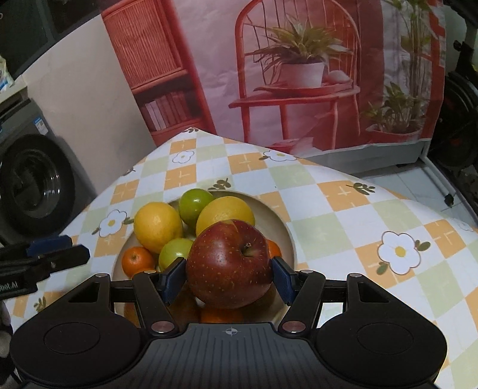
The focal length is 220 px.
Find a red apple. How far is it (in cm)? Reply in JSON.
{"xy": [228, 265], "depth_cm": 11.8}
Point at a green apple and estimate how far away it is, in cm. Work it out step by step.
Pixel: (193, 201)
Endpoints: (182, 220), (203, 189)
Apparent size = √((203 - 182)² + (220 - 189)²) = 37 px
Physical size ≈ 4.1 cm
Distance from the camera = focal length × physical size / apparent size = 220 × 4.1 / 37 = 24.4 cm
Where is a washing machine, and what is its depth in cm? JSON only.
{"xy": [44, 193], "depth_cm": 86.8}
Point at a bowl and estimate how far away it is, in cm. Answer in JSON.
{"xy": [269, 308], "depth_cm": 15.8}
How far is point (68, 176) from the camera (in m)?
0.94
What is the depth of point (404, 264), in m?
0.18
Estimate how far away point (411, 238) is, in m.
0.19
